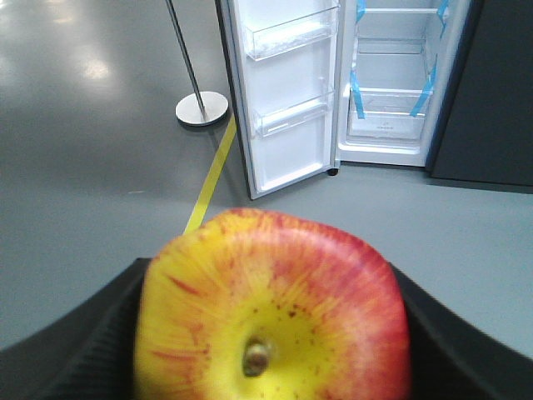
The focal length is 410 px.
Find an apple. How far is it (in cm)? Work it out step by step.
Pixel: (267, 304)
Opposite edges: (141, 304), (402, 304)
Size in pixels = 402 - 141 = 261 px
True size: about 5.8 cm
Depth = focal length * true size / size in pixels = 410 * 5.8 / 261 = 9.1 cm
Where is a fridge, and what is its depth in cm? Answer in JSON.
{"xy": [337, 81], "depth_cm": 138.0}
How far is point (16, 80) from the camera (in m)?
2.553
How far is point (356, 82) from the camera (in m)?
1.532
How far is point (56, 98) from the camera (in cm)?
236.8
